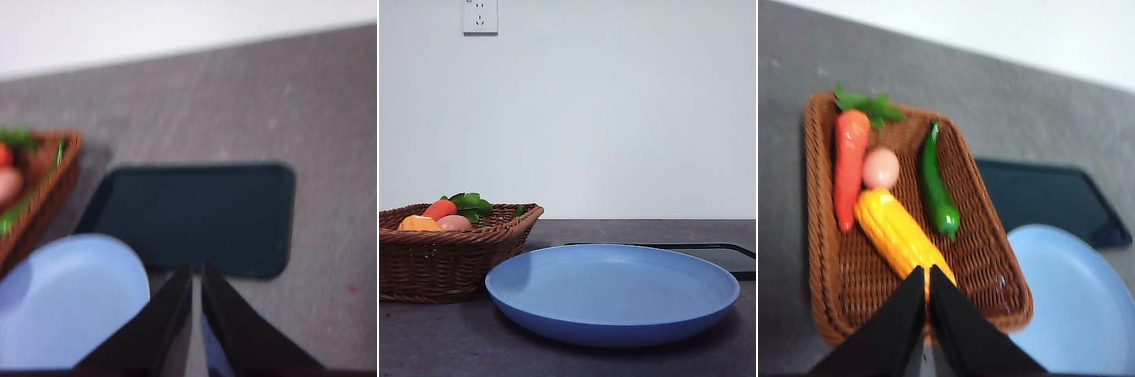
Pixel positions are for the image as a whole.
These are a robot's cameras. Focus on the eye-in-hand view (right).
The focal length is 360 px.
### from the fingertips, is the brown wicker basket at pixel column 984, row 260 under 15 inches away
yes

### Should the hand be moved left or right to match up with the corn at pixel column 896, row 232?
Easy: left.

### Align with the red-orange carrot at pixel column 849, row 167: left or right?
left

